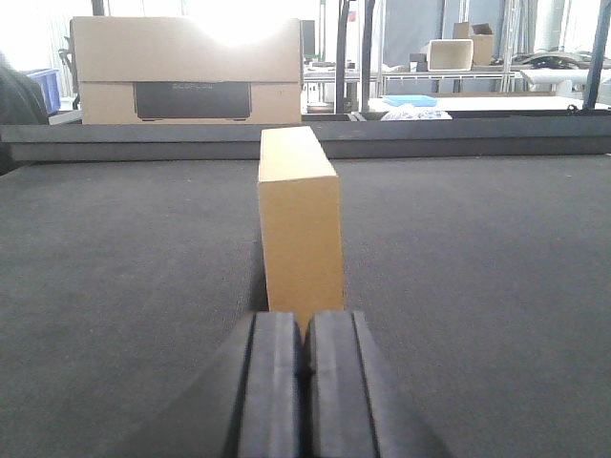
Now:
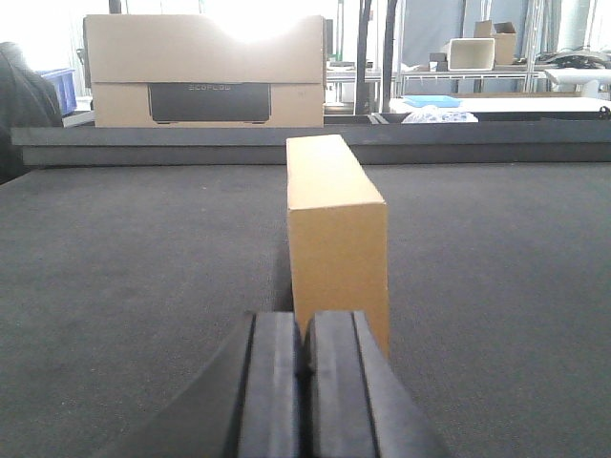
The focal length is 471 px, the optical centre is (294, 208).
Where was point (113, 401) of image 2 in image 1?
[109, 355]
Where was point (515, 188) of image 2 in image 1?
[477, 178]
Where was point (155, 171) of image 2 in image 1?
[141, 166]
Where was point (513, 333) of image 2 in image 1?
[459, 296]
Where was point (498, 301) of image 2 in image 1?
[450, 271]
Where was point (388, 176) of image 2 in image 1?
[362, 169]
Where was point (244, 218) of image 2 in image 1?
[226, 207]
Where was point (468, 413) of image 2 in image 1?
[414, 357]
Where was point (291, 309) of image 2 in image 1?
[267, 281]
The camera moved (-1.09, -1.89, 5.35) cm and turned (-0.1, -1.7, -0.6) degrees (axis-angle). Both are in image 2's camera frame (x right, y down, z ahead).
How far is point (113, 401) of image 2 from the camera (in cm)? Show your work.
In image 1: (109, 355)
Lens distortion: small
Without the rotation = (109, 355) rotated by (0.1, 1.7, 0.6) degrees = (124, 351)
Shift in y = 351 − 401 = -50 px
Pixels from centre = 351 − 208 = 143 px
Depth = (focal length × move down − pixels from centre × move ahead) ÷ shift = (471 × (-1.89) − 143 × 5.35) ÷ (-50) = (-890.19 − 765.05) ÷ (-50) = -1655.24 ÷ (-50) = 33.1 cm
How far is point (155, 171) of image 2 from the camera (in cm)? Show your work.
In image 1: (141, 166)
Lens distortion: small
Without the rotation = (141, 166) rotated by (0.1, 1.7, 0.6) degrees = (157, 164)
Shift in y = 164 − 171 = -7 px, too small to triangulate
Depth by eye ≈ 95.8 cm
